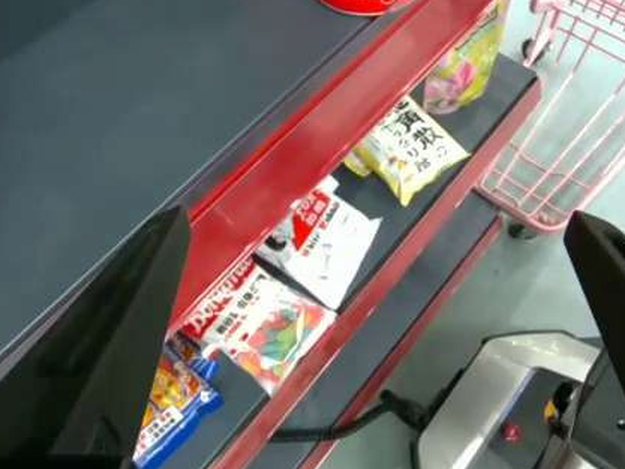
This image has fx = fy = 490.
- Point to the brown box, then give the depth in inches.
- no brown box in this image
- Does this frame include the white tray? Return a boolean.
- false
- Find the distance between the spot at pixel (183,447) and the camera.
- about 21.9in
